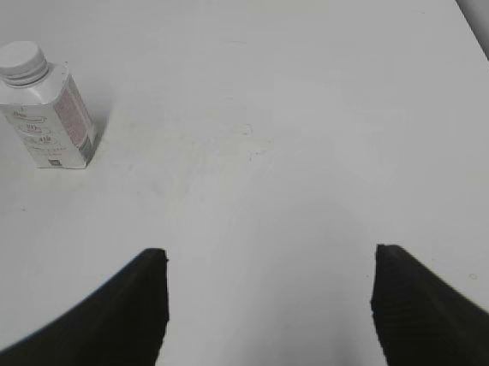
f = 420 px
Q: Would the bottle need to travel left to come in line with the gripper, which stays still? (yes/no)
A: no
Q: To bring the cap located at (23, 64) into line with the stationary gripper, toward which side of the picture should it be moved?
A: right
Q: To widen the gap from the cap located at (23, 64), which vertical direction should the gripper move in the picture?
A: down
